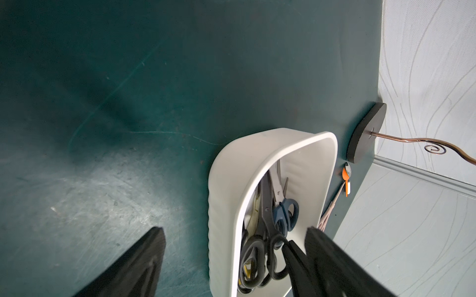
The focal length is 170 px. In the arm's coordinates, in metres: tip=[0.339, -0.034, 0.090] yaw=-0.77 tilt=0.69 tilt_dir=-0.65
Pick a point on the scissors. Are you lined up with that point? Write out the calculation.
Scissors: at (258, 246)
Spot straight below the gripper: (181, 177)
Offset right in the image ≈ 0.072 m
Offset up in the image ≈ -0.107 m
Image right, in the arm's axes = (cos(yaw), sin(yaw)) = (cos(-0.77), sin(-0.77)) = (0.718, -0.696)
Image up, in the arm's axes = (-sin(yaw), cos(yaw)) = (0.696, 0.718)
Move = offset right × image right + offset up × image up = 0.072 × (0.718, -0.696) + (-0.107) × (0.696, 0.718) = (-0.023, -0.127) m
Target = tip + move = (0.339, -0.034) + (-0.023, -0.127) = (0.316, -0.161) m
Distance to move = √((-0.023)² + (-0.127)²) = 0.129 m
Lined up (within 0.02 m)? 0.129 ≥ 0.02, so no
